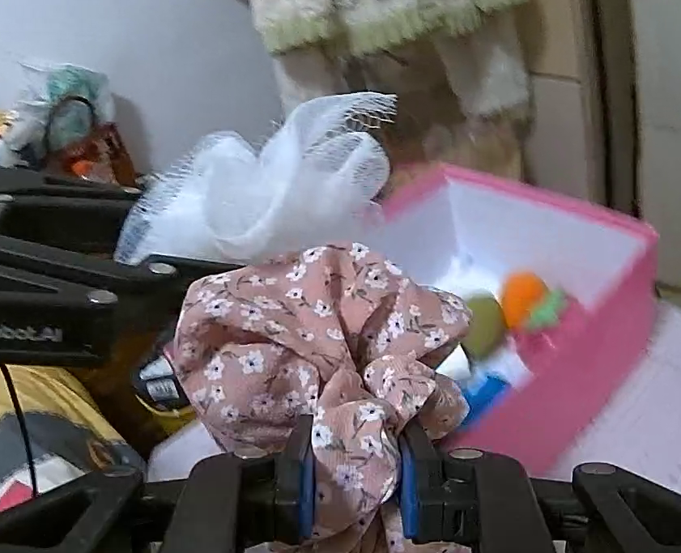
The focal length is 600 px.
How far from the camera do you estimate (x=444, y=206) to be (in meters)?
0.525

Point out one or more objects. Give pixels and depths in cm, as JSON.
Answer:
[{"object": "scrunchie", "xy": [316, 341], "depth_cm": 14.1}]

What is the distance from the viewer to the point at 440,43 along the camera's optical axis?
124.7cm

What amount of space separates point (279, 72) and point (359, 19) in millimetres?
174

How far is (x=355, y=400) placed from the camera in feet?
0.431

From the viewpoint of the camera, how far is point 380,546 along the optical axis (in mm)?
123

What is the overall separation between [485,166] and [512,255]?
820 millimetres

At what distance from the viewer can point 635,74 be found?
1019 mm

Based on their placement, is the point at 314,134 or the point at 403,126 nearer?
the point at 314,134

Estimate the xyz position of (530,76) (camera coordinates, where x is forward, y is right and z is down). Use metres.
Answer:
(1.306, 0.441, -0.470)

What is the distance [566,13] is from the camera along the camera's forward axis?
44.94 inches

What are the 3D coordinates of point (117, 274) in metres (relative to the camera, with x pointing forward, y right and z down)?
(0.154, -0.060, -0.001)

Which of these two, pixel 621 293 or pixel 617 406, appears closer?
pixel 621 293

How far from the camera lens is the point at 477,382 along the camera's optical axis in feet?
1.375

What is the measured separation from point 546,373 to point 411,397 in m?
0.203

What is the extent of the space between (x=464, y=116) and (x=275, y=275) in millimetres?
1282

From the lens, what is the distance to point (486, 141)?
126.5 centimetres

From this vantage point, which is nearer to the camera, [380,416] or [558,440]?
[380,416]
